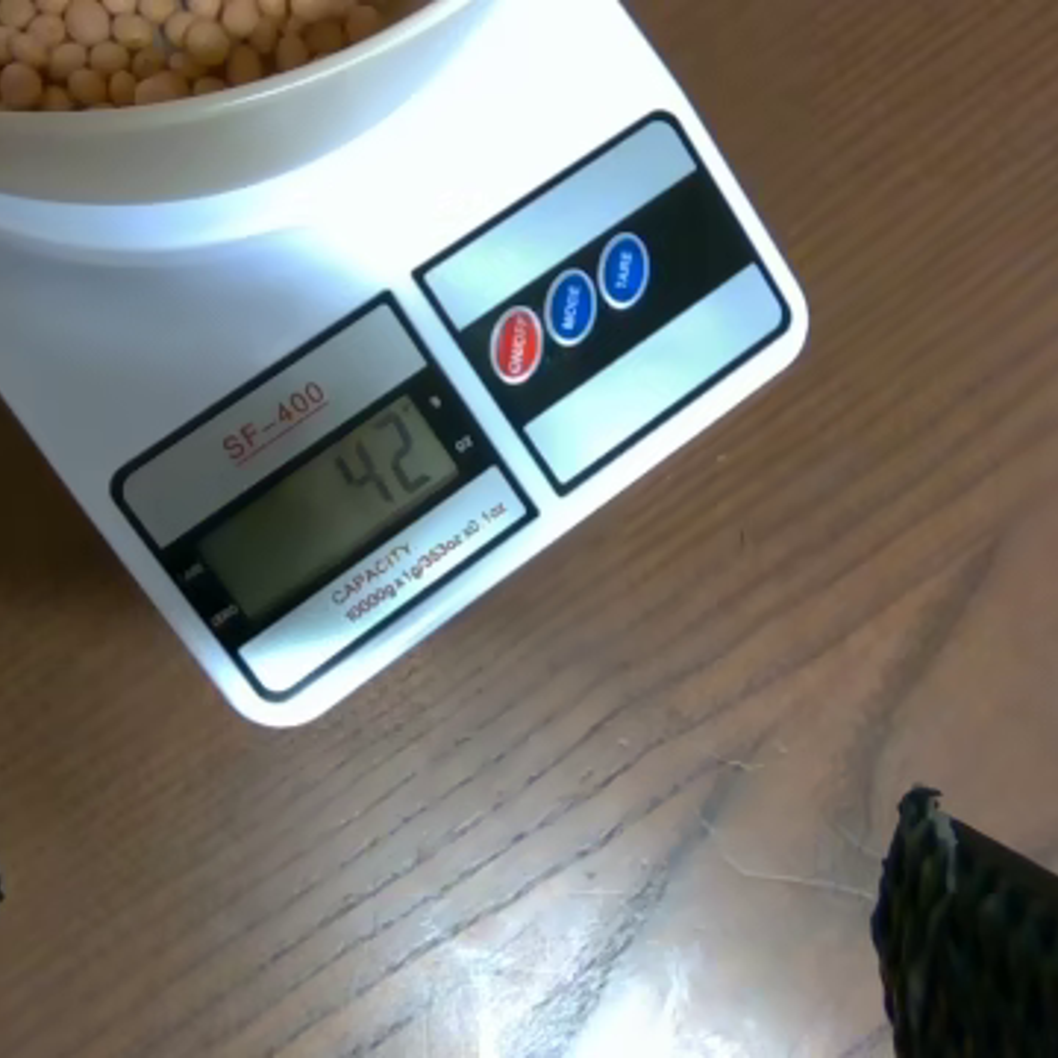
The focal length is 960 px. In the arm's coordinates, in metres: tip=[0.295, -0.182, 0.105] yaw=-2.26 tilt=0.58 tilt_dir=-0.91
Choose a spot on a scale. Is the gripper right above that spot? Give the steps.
Scale: pixel (465, 442)
Going straight down, the gripper lands at: (363, 745)
Gap right in the image: about 0.019 m
Gap up in the image: about 0.064 m
Image right, in the arm's axes = (cos(yaw), sin(yaw)) = (cos(-2.26), sin(-2.26)) = (-0.636, -0.772)
Image up, in the arm's axes = (-sin(yaw), cos(yaw)) = (0.772, -0.636)
Move = gap right * image right + gap up * image up = 0.019 * (-0.636, -0.772) + 0.064 * (0.772, -0.636) = (0.037, -0.055) m
Goal = tip + move = (0.295, -0.182) + (0.037, -0.055) = (0.332, -0.237) m
Distance to move = sqrt(0.037^2 + (-0.055)^2) = 0.066 m
Lined up (within 0.02 m)? 0.066 >= 0.02, so no
